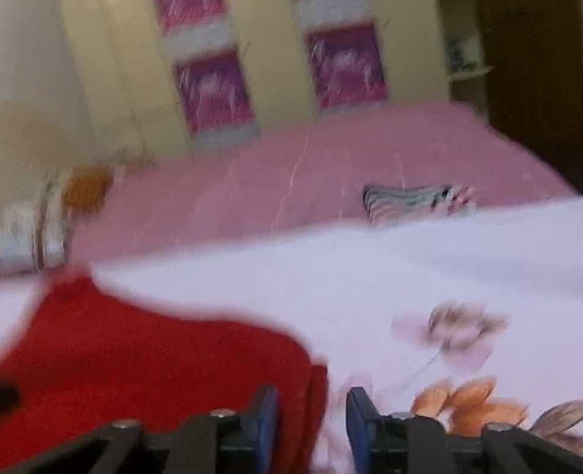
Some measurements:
> I need the actual distance from point (15, 272) to point (269, 14), not the on-screen one. I need it in meters. Tell me briefly.
The distance is about 1.8m.
> Quick one: depth of point (269, 14)? I need it in meters. Tell me briefly.
Estimated at 2.2m.
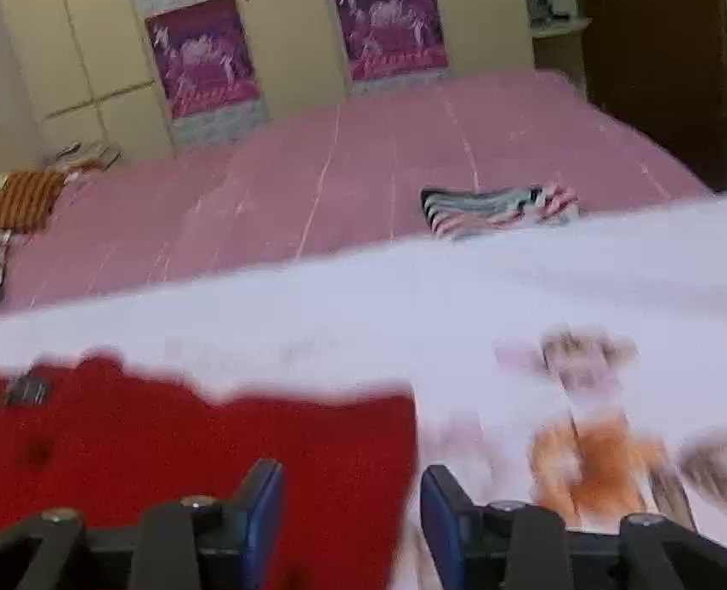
> I need the actual distance from point (593, 9) to point (320, 350), not the on-screen one. I need it in meters. Tell me briefly.
The distance is about 3.0m.
> Quick one: depth of point (593, 9)? I need it in meters. Tell me briefly.
Estimated at 2.7m.
